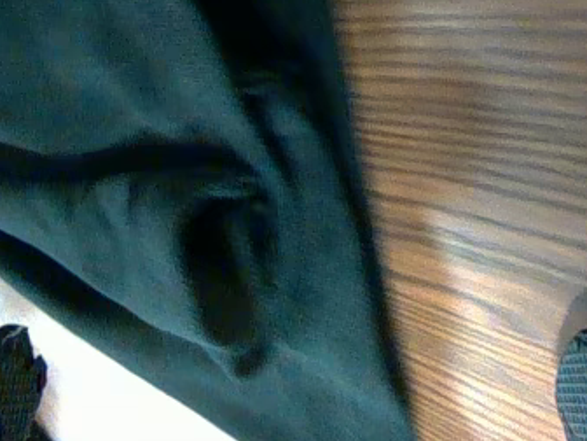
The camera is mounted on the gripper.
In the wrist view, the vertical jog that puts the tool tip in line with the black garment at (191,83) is 0.030 m up.
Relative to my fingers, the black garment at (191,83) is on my left.
